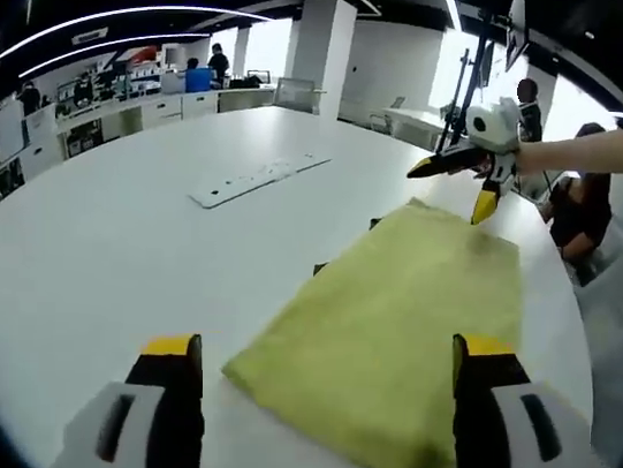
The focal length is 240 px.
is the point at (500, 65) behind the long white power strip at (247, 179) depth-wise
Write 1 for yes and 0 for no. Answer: 1
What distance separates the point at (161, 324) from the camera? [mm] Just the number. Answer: 157
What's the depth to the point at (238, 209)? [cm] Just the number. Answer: 29.9
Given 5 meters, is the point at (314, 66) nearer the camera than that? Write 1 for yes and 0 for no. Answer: 1
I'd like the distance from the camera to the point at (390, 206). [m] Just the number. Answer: 0.356
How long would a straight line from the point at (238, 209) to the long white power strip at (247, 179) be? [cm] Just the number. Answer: 8.8
